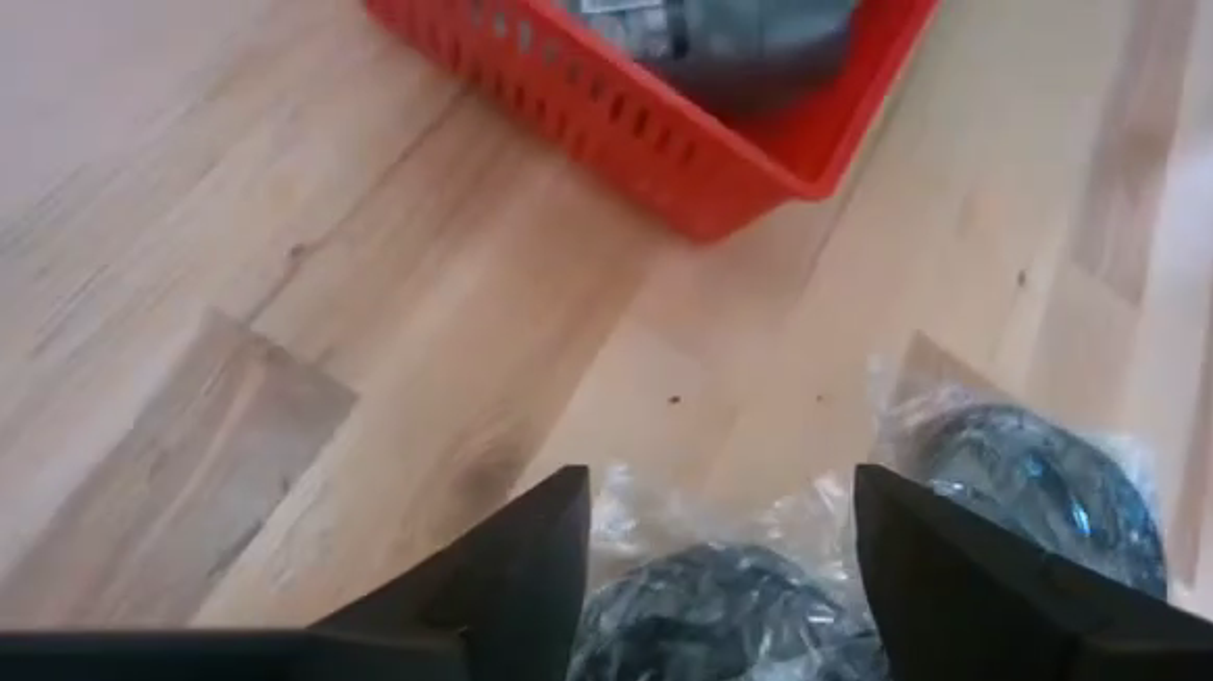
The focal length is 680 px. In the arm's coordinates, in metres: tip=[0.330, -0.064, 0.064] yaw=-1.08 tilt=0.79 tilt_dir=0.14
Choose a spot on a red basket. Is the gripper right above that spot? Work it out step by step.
Red basket: pixel (711, 173)
Where the gripper would land: (617, 553)
Error right in the image ≈ 0.011 m
Error up in the image ≈ 0.088 m
Image right, in the arm's axes = (cos(yaw), sin(yaw)) = (cos(-1.08), sin(-1.08)) = (0.471, -0.882)
Image up, in the arm's axes = (-sin(yaw), cos(yaw)) = (0.882, 0.471)
Move = error right × image right + error up × image up = 0.011 × (0.471, -0.882) + 0.088 × (0.882, 0.471) = (0.083, 0.032) m
New position = tip + move = (0.330, -0.064) + (0.083, 0.032) = (0.413, -0.032) m
Distance to move = √(0.083² + 0.032²) = 0.089 m
Lined up (within 0.02 m)? 0.089 ≥ 0.02, so no
